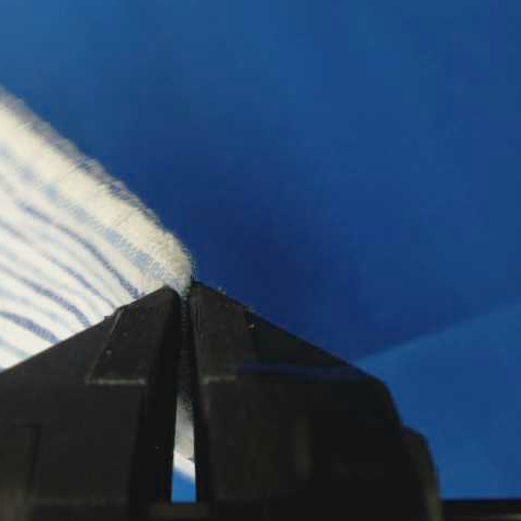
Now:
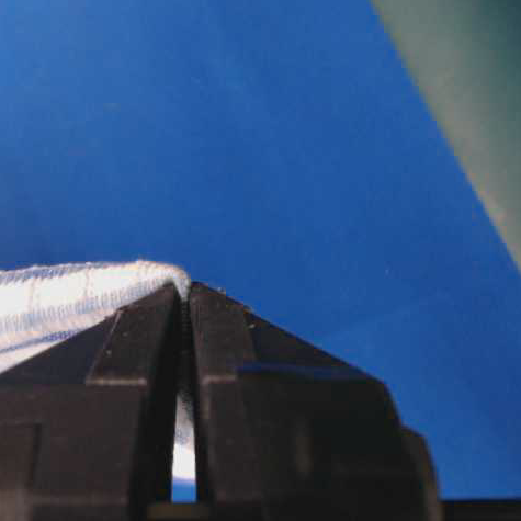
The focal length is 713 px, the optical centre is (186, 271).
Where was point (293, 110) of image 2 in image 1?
[437, 67]
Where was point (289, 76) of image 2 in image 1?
[431, 30]
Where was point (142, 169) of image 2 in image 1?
[273, 134]
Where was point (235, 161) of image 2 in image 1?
[374, 124]
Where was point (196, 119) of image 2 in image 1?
[331, 79]
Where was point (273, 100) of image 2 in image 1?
[414, 57]
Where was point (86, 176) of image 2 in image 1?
[214, 142]
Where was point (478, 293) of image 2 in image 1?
out of view
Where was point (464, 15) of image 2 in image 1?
out of view
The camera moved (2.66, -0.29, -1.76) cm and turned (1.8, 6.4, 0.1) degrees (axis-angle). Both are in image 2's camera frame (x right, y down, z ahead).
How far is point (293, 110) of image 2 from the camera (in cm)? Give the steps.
Same point in image 1: (437, 67)
Lens distortion: small
Corrected for the turn = (437, 67) rotated by (-1.8, -6.4, -0.1) degrees = (349, 97)
Shift in x = 349 − 293 = 56 px
Pixels from centre = 349 − 186 = 163 px
Depth = (focal length × move right − pixels from centre × move ahead) / shift = (713 × 2.66 − 163 × (-1.76)) / 56 = (1896.58 − (-286.88)) / 56 = 2183.46 / 56 = 39.0 cm
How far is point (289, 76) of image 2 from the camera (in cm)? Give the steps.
Same point in image 1: (431, 30)
Lens distortion: small
Corrected for the turn = (431, 30) rotated by (-1.8, -6.4, -0.1) degrees = (343, 61)
Shift in x = 343 − 289 = 54 px
Pixels from centre = 343 − 186 = 157 px
Depth = (focal length × move right − pixels from centre × move ahead) / shift = (713 × 2.66 − 157 × (-1.76)) / 54 = (1896.58 − (-276.32)) / 54 = 2172.9 / 54 = 40.2 cm
